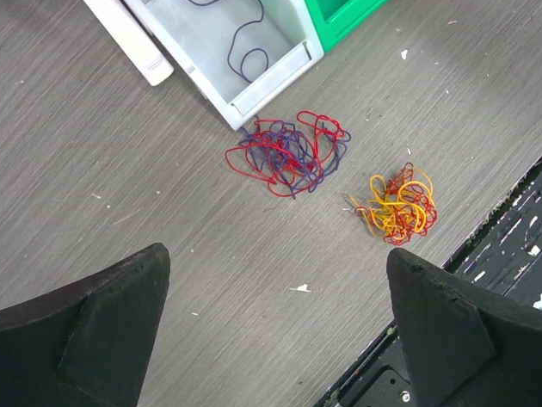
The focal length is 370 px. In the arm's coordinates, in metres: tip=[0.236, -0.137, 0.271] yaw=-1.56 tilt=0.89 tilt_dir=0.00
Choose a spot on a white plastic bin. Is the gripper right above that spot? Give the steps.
White plastic bin: at (193, 29)
Going straight down, the gripper lands at: (276, 226)
Gap right in the picture ~ -0.091 m
Gap up in the picture ~ 0.210 m
Picture right, in the arm's axes = (cos(yaw), sin(yaw)) = (cos(-1.56), sin(-1.56)) = (0.011, -1.000)
Picture up, in the arm's axes = (-sin(yaw), cos(yaw)) = (1.000, 0.011)
Move = gap right * picture right + gap up * picture up = -0.091 * (0.011, -1.000) + 0.210 * (1.000, 0.011) = (0.209, 0.093) m
Target = tip + move = (0.236, -0.137) + (0.209, 0.093) = (0.445, -0.044) m
Distance to move = sqrt(0.209**2 + 0.093**2) = 0.229 m
Lined up (within 0.02 m)? 0.229 >= 0.02, so no
